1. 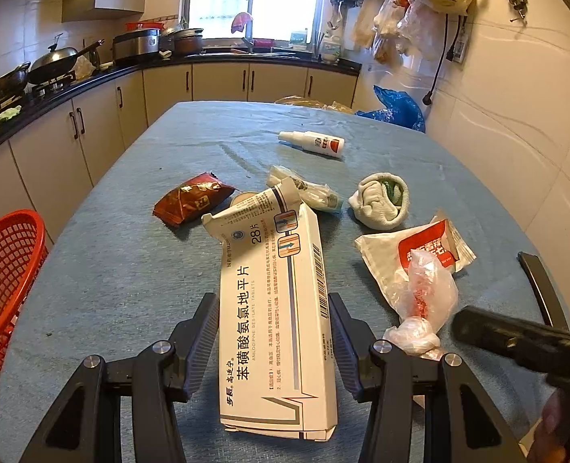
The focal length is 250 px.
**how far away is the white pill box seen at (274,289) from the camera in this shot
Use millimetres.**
approximately 108mm

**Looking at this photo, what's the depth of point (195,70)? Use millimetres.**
approximately 1265mm

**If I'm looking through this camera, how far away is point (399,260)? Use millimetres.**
approximately 184mm

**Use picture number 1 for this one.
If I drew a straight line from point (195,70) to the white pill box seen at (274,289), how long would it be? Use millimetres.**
approximately 1660mm

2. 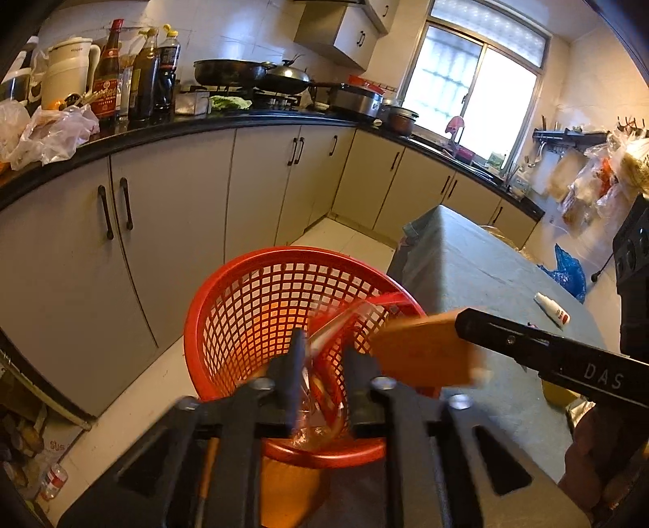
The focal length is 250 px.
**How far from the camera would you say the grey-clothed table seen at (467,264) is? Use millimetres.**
approximately 357mm

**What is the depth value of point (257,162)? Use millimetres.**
approximately 795mm

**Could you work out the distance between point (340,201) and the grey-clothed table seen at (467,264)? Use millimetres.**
approximately 1559mm

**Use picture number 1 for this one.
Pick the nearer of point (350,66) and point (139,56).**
point (139,56)

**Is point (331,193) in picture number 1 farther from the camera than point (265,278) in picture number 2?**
no

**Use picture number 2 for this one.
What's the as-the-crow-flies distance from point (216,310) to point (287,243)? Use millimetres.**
approximately 1274mm

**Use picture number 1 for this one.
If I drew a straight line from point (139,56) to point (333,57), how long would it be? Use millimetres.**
approximately 1390mm

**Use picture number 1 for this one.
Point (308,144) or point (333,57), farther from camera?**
point (333,57)

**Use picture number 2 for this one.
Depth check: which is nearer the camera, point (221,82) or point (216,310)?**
point (216,310)

